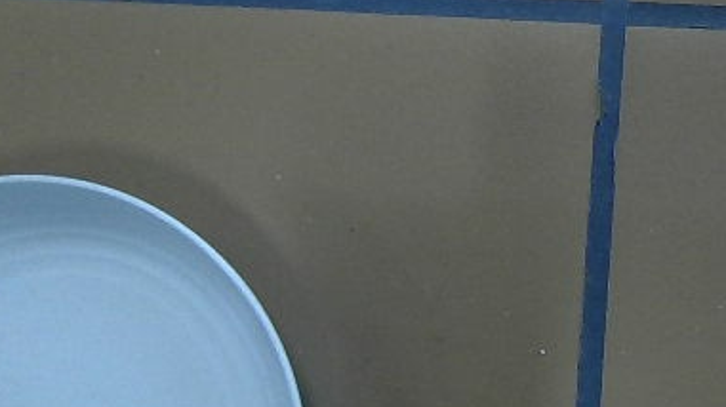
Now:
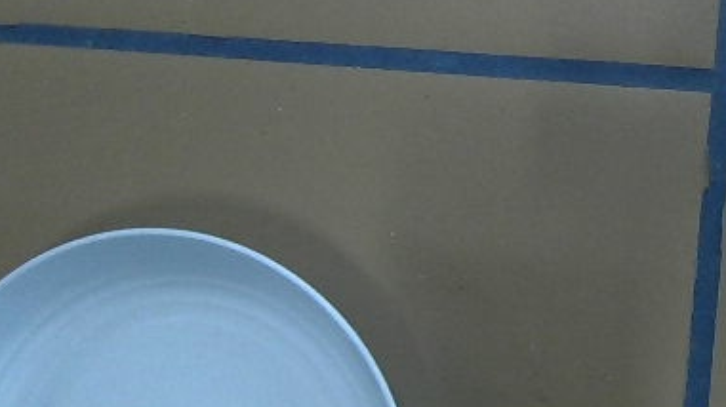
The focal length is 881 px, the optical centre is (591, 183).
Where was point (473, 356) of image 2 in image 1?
[366, 298]
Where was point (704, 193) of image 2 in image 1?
[596, 125]
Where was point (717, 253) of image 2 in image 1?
[610, 185]
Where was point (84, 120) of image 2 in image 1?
out of view
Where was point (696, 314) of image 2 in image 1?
[591, 247]
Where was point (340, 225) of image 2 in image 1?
[224, 169]
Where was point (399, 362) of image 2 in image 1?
[290, 307]
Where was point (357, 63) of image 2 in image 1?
[237, 2]
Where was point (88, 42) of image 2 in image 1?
out of view
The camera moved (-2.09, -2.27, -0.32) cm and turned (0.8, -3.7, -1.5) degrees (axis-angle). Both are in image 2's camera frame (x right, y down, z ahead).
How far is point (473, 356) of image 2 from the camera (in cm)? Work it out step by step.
Match in image 1: (366, 298)
Lens distortion: small
With the camera's turn undone = (366, 298) rotated by (-0.8, 3.7, 1.5) degrees = (422, 304)
Shift in y = 304 − 356 = -52 px
Pixels from centre = 304 − 183 = 121 px
Depth = (focal length × move down − pixels from centre × move ahead) ÷ shift = (881 × (-2.27) − 121 × (-0.32)) ÷ (-52) = (-1999.87 − (-38.72)) ÷ (-52) = -1961.15 ÷ (-52) = 37.7 cm
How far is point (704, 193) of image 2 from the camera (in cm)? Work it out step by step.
Match in image 1: (596, 125)
Lens distortion: small
With the camera's turn undone = (596, 125) rotated by (-0.8, 3.7, 1.5) degrees = (654, 138)
Shift in y = 138 − 193 = -55 px
Pixels from centre = 138 − 183 = -45 px
Depth = (focal length × move down − pixels from centre × move ahead) ÷ shift = (881 × (-2.27) − (-45) × (-0.32)) ÷ (-55) = (-1999.87 − 14.4) ÷ (-55) = -2014.27 ÷ (-55) = 36.6 cm
